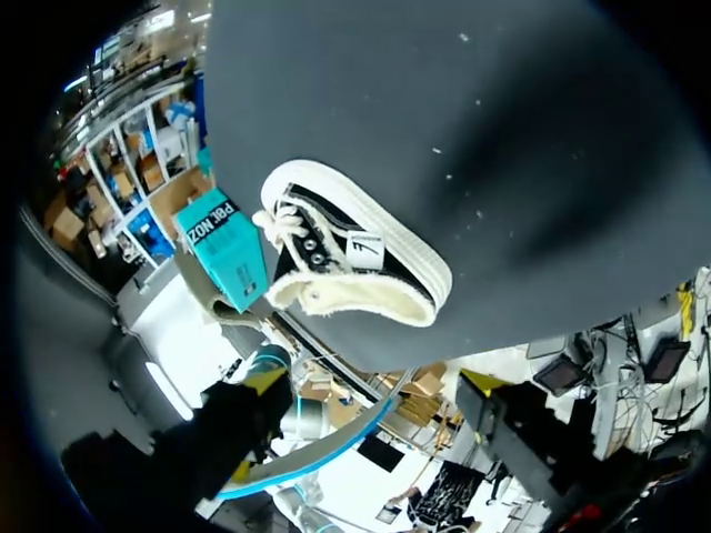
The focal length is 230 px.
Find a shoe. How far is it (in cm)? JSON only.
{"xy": [349, 258], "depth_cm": 20.6}
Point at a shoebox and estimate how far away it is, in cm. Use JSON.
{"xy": [216, 230], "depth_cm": 45.5}
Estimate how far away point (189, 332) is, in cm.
278.1
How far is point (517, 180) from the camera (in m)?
0.13
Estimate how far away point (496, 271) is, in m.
0.19
